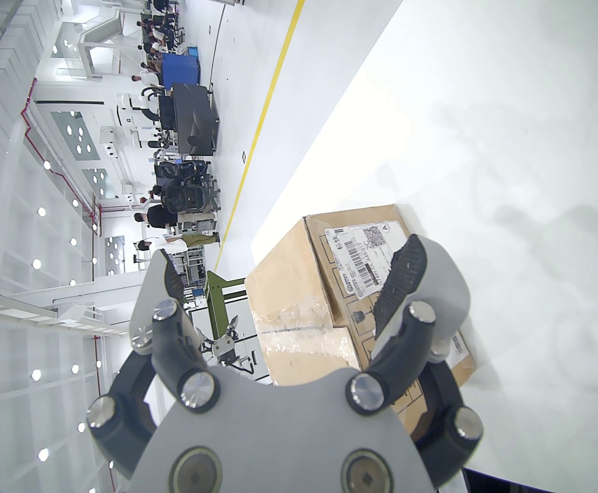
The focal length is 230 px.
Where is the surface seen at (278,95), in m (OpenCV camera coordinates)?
(-0.102, -1.265, 1.948)

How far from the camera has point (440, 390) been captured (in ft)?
0.23

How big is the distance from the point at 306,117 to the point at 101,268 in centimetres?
711.4

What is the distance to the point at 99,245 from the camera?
605.5cm

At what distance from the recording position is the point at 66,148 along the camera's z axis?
5.22 metres

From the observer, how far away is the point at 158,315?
78 millimetres

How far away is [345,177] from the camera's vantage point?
1.345 ft

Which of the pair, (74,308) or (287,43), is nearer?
(287,43)

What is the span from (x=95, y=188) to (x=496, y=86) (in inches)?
323.33

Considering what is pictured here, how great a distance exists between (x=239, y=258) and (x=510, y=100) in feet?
11.40

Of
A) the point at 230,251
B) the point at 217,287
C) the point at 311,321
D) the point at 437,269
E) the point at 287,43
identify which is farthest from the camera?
the point at 230,251

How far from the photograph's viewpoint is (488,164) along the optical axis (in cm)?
21.5

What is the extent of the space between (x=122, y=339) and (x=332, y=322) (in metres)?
8.19

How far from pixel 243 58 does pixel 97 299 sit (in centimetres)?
601.0

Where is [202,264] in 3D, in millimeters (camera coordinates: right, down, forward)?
(-2254, 701, 5714)

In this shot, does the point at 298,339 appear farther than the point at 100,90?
No

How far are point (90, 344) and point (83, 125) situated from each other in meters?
5.71

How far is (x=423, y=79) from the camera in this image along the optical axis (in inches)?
9.96

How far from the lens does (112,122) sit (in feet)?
16.44

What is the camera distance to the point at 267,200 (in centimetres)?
236.4

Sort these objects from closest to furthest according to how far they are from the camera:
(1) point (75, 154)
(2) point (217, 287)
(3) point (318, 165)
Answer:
(3) point (318, 165)
(2) point (217, 287)
(1) point (75, 154)

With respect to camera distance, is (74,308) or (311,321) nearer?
(311,321)

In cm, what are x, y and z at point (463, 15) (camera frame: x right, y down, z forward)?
(18.2, -23.1, 19.9)
